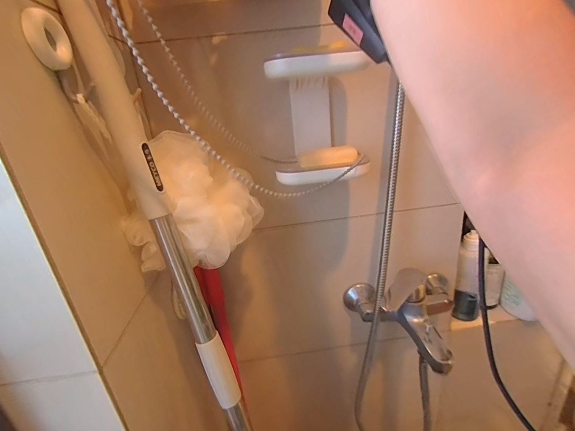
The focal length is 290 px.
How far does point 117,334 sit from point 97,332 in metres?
0.032

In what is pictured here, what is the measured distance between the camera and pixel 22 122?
8.16 inches

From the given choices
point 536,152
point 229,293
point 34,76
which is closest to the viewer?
point 536,152

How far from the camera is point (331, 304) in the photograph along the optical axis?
591mm

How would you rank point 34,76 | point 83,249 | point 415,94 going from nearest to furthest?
point 415,94
point 34,76
point 83,249

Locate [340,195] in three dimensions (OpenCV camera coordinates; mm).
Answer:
(91, -34, 494)

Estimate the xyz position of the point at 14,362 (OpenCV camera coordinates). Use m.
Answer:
(-0.253, 0.136, 0.269)

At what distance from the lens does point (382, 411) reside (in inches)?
27.18

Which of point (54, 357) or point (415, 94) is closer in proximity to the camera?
point (415, 94)

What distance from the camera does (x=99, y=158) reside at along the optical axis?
292 mm

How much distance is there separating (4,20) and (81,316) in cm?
22.6

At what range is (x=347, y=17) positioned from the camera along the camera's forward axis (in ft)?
0.779

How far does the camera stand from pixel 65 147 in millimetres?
250

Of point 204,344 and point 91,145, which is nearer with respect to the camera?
point 91,145

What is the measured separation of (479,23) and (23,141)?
295mm

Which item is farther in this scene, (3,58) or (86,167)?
(86,167)

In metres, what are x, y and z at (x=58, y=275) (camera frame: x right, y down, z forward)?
(-0.176, 0.046, 0.223)

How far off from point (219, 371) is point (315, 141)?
34.6cm

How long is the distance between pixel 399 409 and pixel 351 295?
0.346 meters

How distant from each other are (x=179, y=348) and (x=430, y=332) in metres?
0.400

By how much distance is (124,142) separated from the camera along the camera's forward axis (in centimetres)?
27.5

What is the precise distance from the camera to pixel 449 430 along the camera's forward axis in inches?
40.36

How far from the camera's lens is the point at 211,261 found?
13.59 inches
